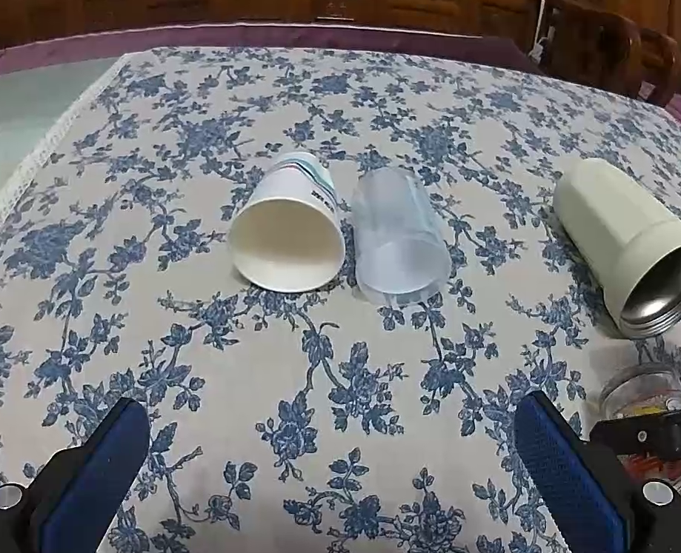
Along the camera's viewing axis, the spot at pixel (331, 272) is 11 inches out.
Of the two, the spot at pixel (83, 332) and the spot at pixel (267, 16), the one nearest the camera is the spot at pixel (83, 332).
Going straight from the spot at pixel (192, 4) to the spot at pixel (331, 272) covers 48 inches.
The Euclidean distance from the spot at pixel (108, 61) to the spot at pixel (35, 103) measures 6 inches.
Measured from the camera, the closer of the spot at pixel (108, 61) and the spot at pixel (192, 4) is the spot at pixel (108, 61).
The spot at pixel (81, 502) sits 3 inches from the camera.
